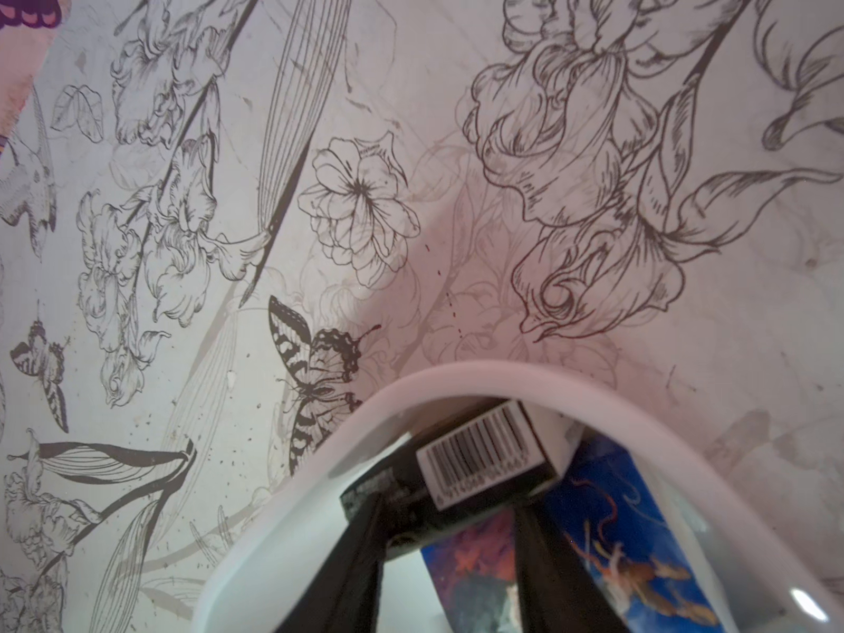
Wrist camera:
> which way in the cam pic up or down so the jaws face the barcoded packet seen at (479,454)
Up
> How much do the fingers need to go left or right to get in line with the barcoded packet seen at (479,454)?
6 millimeters to the right
